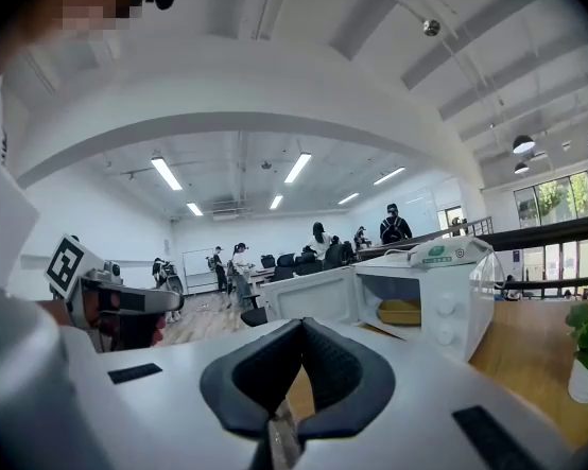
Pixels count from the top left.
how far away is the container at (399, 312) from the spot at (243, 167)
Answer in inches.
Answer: 169 inches
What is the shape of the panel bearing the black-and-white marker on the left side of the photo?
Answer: The panel is square.
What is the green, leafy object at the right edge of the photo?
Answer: It is a plant in a white pot.
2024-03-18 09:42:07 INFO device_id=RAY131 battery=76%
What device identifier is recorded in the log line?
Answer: RAY131
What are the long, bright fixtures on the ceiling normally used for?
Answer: Lighting the room
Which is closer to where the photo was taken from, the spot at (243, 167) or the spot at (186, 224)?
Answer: the spot at (243, 167)
